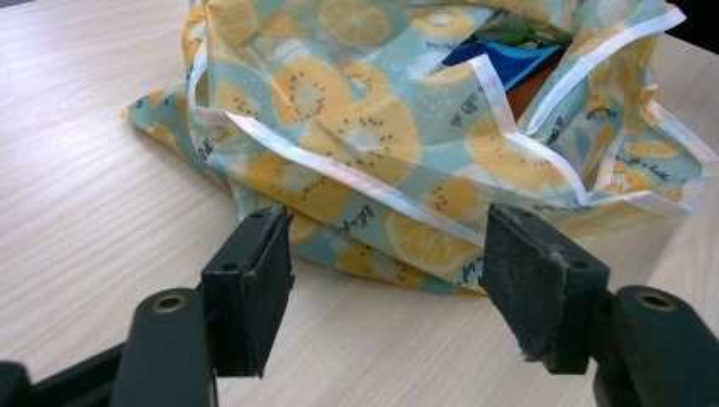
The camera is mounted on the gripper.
camera range to the spot at (384, 180) (m)	0.14
distance from camera to the spot at (457, 243) (m)	0.16
depth to the spot at (399, 124) (m)	0.14
the spot at (609, 336) z distance from camera (m)	0.06
camera range to the spot at (309, 46) (m)	0.20
d(the spot at (384, 180), the spot at (399, 124)) (m)	0.02
farther object (the spot at (667, 56) | the spot at (214, 200))	spot at (667, 56)
